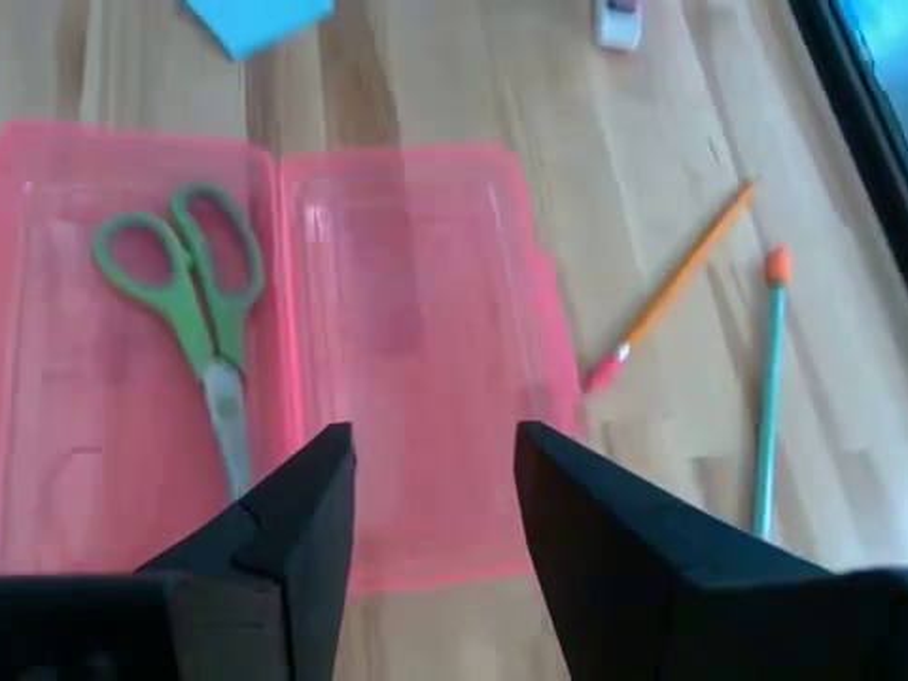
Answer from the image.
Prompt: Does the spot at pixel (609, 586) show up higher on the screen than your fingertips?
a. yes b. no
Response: b

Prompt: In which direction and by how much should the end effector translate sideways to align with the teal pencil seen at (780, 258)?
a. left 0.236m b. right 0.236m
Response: b

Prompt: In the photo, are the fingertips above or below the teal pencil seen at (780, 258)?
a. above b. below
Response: b

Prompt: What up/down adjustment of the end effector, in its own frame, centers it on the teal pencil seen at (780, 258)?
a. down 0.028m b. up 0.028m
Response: a

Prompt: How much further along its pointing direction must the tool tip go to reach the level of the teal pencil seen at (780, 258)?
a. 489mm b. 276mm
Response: b

